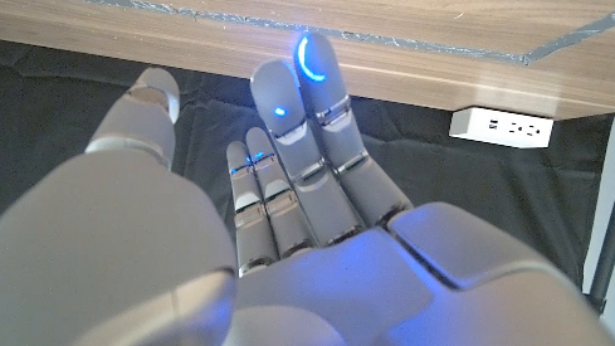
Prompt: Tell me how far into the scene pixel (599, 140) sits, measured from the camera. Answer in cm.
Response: The depth is 51.3 cm.

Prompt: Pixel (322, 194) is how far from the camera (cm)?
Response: About 11.4 cm from the camera.

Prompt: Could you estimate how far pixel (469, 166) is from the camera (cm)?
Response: Its depth is about 56.4 cm.

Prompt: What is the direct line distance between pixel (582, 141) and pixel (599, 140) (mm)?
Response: Somewhere around 21 mm.

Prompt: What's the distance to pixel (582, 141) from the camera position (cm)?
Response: Close to 52.1 cm.

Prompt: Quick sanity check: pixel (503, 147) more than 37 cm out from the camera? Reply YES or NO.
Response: YES.

